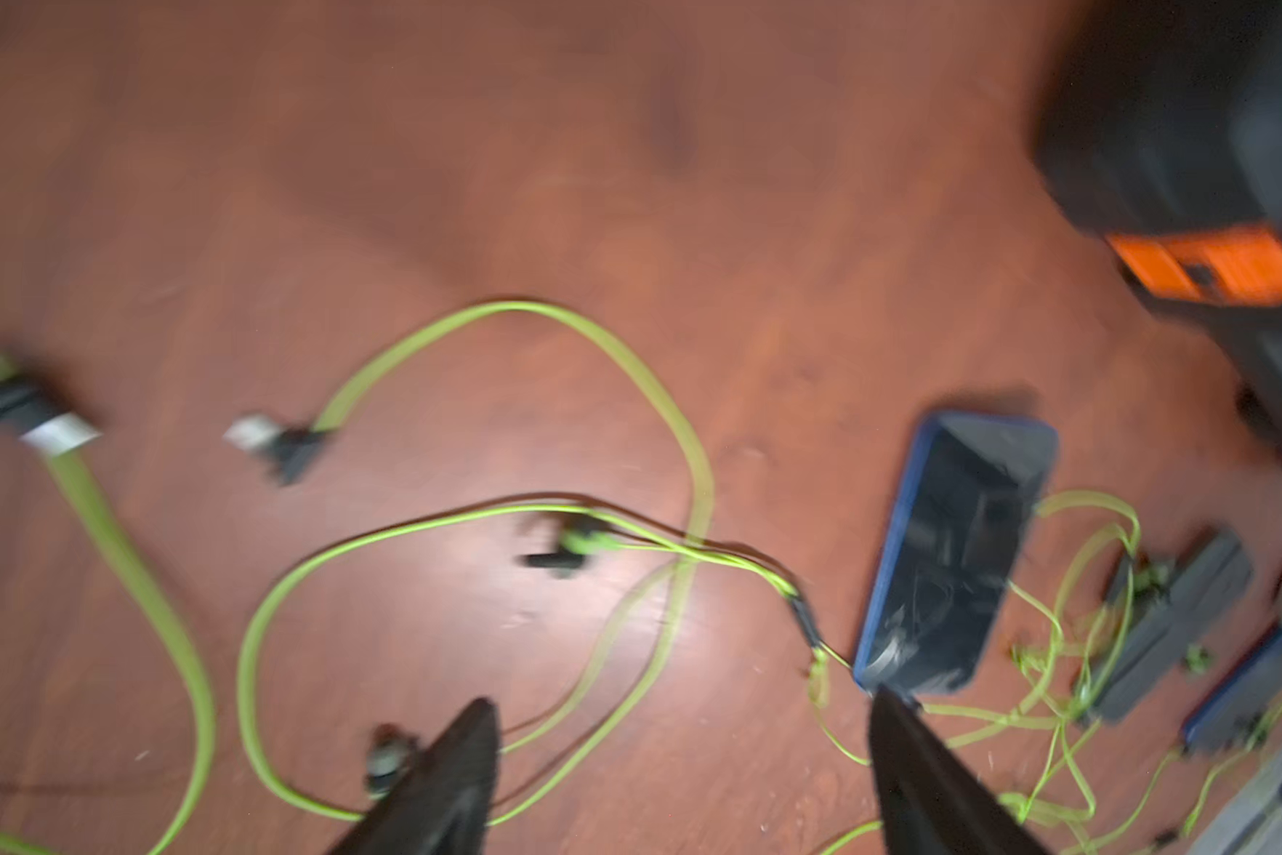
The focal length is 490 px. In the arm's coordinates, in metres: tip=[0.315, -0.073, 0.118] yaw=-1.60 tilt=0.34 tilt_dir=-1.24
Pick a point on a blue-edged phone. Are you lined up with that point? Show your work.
Blue-edged phone: pixel (981, 462)
Spot straight below the gripper: (602, 477)
Error right in the picture ≈ 0.179 m
Error up in the picture ≈ -0.014 m (measured in the arm's xy plane; from this camera angle, the point appears above the landing spot)
Picture right, in the arm's axes = (cos(yaw), sin(yaw)) = (cos(-1.60), sin(-1.60)) = (-0.029, -1.000)
Picture up, in the arm's axes = (-sin(yaw), cos(yaw)) = (1.000, -0.029)
Move = error right · picture right + error up · picture up = 0.179 · (-0.029, -1.000) + (-0.014) · (1.000, -0.029) = (-0.019, -0.179) m
Target = tip + move = (0.315, -0.073) + (-0.019, -0.179) = (0.296, -0.252) m
Distance to move = √((-0.019)² + (-0.179)²) = 0.180 m
Lined up (within 0.02 m)? 0.180 ≥ 0.02, so no
